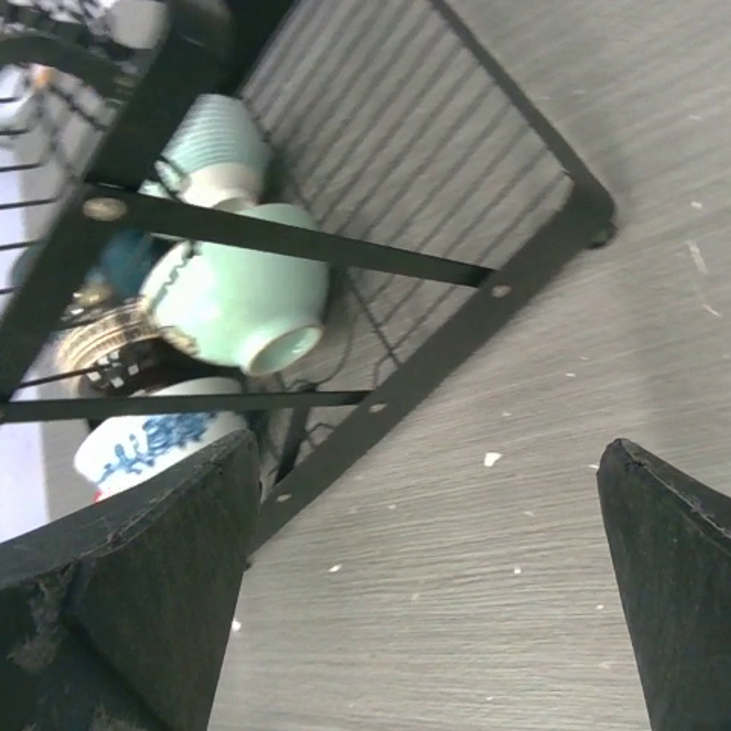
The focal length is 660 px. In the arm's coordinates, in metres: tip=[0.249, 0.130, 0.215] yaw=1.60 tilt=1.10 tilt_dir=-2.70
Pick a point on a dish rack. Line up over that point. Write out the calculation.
Dish rack: pixel (451, 194)
Where the gripper would land: (701, 438)
Error right in the picture ≈ -0.138 m
Error up in the picture ≈ 0.144 m
Picture right, in the arm's axes = (cos(yaw), sin(yaw)) = (cos(1.60), sin(1.60)) = (-0.029, 1.000)
Picture up, in the arm's axes = (-sin(yaw), cos(yaw)) = (-1.000, -0.029)
Move = error right × picture right + error up × picture up = -0.138 × (-0.029, 1.000) + 0.144 × (-1.000, -0.029) = (-0.140, -0.142) m
Target = tip + move = (0.249, 0.130) + (-0.140, -0.142) = (0.109, -0.012) m
Length of the move = √((-0.140)² + (-0.142)²) = 0.199 m
Lined up before moving (within 0.02 m)? 0.199 ≥ 0.02, so no
